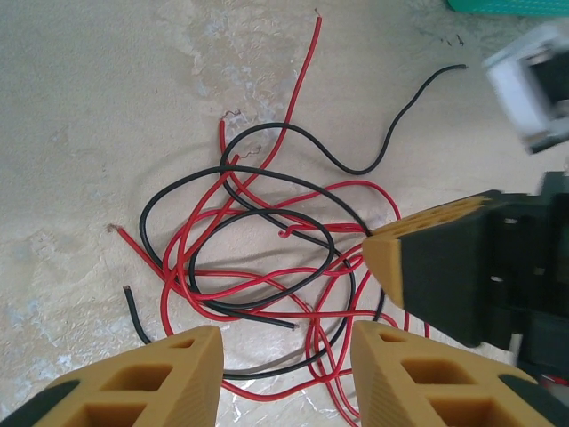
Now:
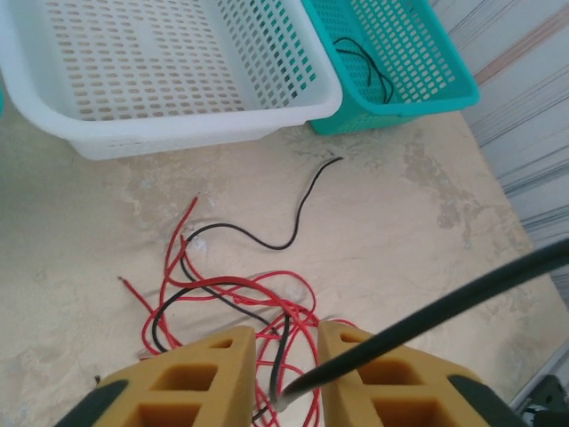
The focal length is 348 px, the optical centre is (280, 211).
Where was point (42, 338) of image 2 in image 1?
[59, 220]
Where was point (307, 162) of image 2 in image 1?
[427, 47]
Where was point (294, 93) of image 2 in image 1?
out of view
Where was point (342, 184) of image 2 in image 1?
[465, 89]
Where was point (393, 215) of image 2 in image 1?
[514, 144]
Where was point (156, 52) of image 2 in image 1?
out of view
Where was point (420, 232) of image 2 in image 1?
[540, 173]
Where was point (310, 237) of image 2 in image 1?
[412, 151]
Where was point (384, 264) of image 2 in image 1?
hidden
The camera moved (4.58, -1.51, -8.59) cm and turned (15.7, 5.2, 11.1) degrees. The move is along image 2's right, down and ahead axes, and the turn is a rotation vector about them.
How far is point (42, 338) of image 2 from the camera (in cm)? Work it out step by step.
Match in image 1: (59, 220)
Lens distortion: small
Without the rotation = (59, 220) rotated by (-15.7, -5.2, -11.1) degrees = (11, 375)
Shift in y = 375 - 338 = 37 px
Pixels from centre = 375 - 211 = 164 px
Depth = (focal length * move down - pixels from centre * move ahead) / shift = (348 * (-1.51) - 164 * (-8.59)) / 37 = (-525.48 - (-1408.76)) / 37 = 883.28 / 37 = 23.9 cm
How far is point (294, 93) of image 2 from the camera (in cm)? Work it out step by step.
Match in image 1: out of view, so can't triangulate
Depth by eye ~ 36.5 cm
